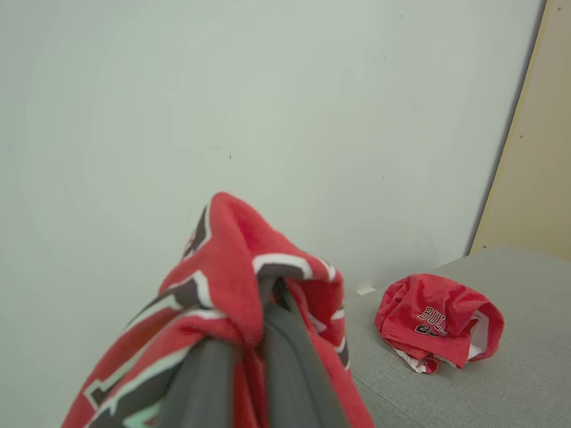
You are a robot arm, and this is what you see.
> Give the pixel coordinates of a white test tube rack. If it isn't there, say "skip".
skip
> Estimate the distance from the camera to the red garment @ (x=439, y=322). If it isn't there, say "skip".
530 mm.
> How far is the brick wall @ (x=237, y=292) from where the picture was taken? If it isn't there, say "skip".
skip
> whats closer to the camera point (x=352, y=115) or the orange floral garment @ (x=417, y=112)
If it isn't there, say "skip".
skip
